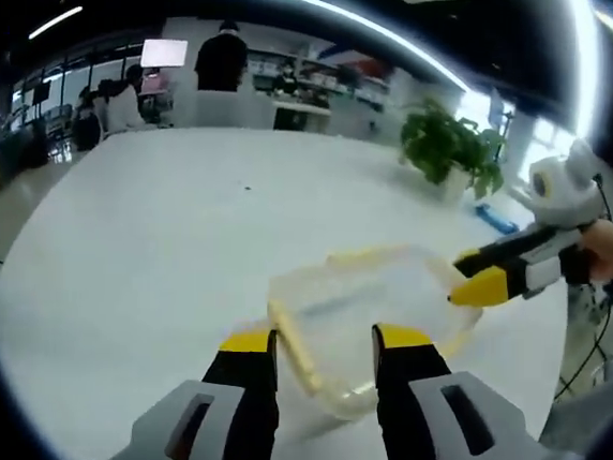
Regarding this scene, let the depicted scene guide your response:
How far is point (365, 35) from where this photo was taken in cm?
272.1

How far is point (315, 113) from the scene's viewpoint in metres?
2.552

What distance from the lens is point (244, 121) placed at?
856mm

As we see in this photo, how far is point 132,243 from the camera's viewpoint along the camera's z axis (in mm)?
237

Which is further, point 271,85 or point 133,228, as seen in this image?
point 271,85

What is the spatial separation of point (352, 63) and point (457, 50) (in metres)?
1.860

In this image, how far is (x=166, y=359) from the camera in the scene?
0.462 ft

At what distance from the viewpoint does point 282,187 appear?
17.88 inches

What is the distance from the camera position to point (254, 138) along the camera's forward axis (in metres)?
0.773

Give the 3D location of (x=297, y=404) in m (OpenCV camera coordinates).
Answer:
(-0.010, 0.134, 0.137)

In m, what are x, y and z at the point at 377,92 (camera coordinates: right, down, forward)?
(1.249, -2.491, 3.435)

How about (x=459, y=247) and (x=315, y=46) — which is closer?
(x=459, y=247)

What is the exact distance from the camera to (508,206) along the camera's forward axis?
0.888m

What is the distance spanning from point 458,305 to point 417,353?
105 mm

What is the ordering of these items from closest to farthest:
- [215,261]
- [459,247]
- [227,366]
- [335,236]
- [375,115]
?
[227,366]
[215,261]
[335,236]
[459,247]
[375,115]

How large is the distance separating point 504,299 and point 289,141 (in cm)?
83.6

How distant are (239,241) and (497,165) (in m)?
0.746
